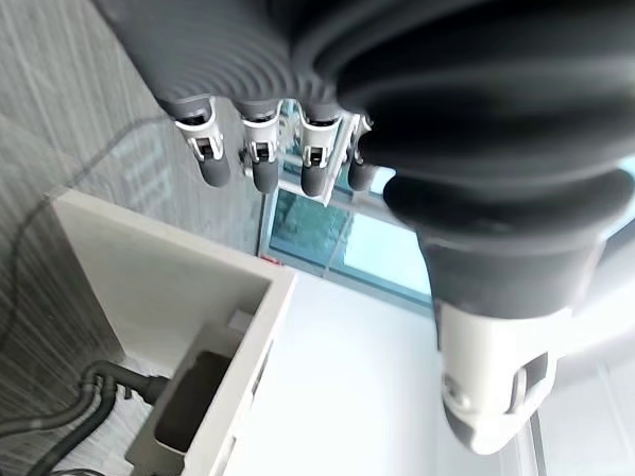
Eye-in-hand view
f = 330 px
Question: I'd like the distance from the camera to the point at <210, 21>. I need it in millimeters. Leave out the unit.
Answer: 58

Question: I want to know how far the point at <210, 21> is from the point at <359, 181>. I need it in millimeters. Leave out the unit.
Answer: 107

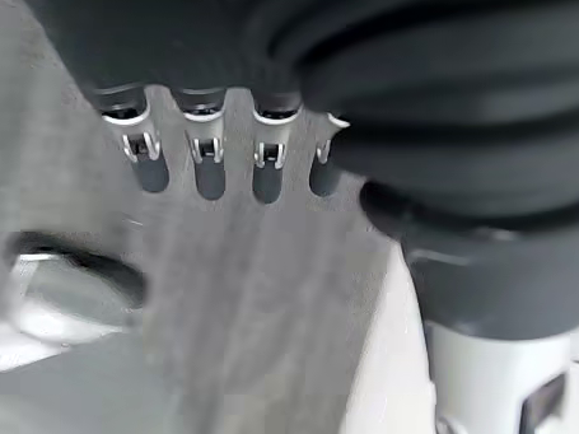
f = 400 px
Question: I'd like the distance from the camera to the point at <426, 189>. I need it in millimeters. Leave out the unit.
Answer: 56

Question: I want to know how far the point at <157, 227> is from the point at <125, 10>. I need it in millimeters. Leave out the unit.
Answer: 525

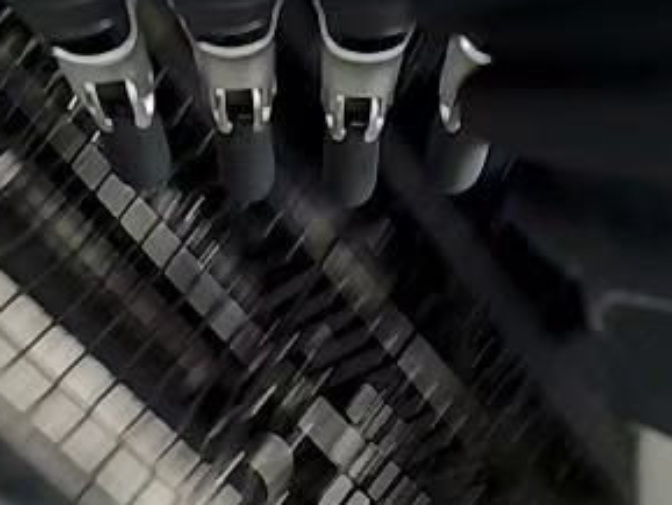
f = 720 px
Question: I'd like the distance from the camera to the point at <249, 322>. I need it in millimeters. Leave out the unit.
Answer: 401

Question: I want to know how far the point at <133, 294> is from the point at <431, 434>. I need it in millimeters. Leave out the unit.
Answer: 185

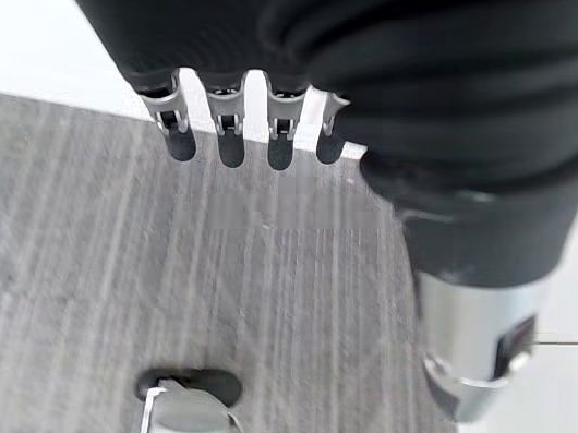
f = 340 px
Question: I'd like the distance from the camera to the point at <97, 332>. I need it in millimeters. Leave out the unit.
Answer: 587

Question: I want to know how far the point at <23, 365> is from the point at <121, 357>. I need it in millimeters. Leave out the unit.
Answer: 152

